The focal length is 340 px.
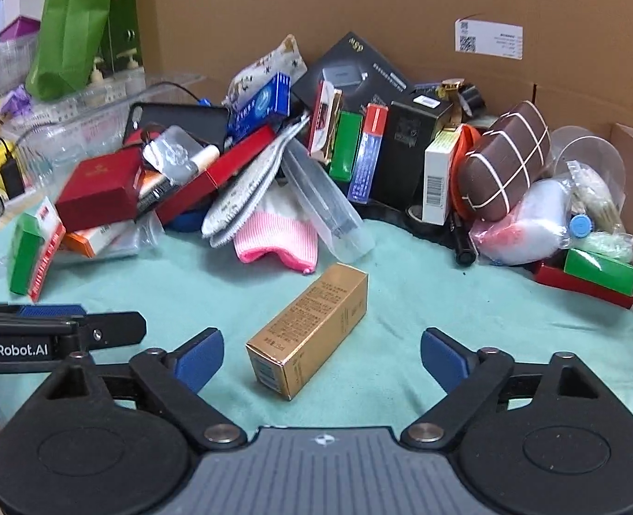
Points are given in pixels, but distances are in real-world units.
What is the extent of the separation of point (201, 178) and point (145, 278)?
0.097 meters

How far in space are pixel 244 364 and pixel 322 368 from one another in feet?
0.151

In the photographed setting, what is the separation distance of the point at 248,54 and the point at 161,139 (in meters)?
0.232

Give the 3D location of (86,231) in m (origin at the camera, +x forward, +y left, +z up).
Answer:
(0.252, 0.202, 0.021)

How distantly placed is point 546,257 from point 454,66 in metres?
0.256

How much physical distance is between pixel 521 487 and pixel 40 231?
0.361 metres

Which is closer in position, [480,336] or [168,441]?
[168,441]

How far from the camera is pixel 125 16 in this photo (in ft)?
1.683

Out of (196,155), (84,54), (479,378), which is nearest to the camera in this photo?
(479,378)

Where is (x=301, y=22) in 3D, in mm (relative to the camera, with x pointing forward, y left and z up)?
(390, 23, 319)

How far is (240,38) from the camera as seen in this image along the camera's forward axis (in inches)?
17.36

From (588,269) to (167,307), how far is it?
1.038 feet

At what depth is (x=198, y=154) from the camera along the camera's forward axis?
35.0 centimetres

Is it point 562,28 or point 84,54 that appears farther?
point 84,54

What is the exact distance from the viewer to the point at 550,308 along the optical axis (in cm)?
21.9

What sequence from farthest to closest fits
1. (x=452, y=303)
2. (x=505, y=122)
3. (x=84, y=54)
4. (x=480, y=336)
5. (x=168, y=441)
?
1. (x=84, y=54)
2. (x=505, y=122)
3. (x=452, y=303)
4. (x=480, y=336)
5. (x=168, y=441)

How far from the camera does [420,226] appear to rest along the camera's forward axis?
0.301 metres

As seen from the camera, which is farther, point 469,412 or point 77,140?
point 77,140

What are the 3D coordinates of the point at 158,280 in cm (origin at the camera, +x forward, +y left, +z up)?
(26.1, 13.0, -1.9)

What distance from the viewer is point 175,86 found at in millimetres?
434

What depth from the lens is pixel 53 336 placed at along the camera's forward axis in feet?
0.377

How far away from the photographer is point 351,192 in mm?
307

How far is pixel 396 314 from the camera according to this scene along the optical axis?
0.225 m
